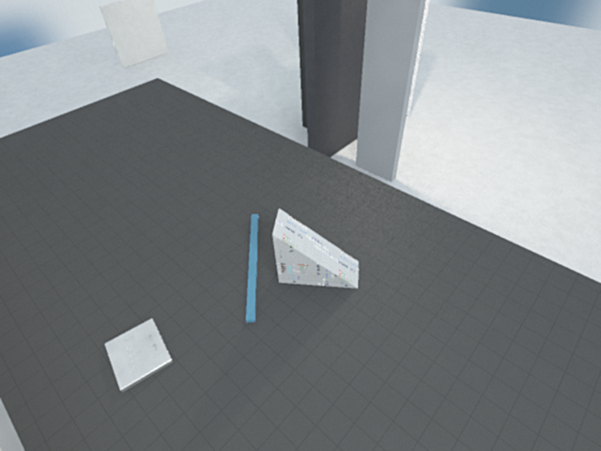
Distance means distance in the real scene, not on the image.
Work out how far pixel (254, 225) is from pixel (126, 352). About 38cm.
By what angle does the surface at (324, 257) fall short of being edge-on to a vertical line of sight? About 49 deg.
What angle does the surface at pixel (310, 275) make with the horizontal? About 90 deg.
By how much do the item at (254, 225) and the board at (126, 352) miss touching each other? About 15cm.
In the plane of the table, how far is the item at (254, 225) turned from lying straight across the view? About 87 deg.
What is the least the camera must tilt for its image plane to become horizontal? About 46 deg.
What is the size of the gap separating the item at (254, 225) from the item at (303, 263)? About 5cm.
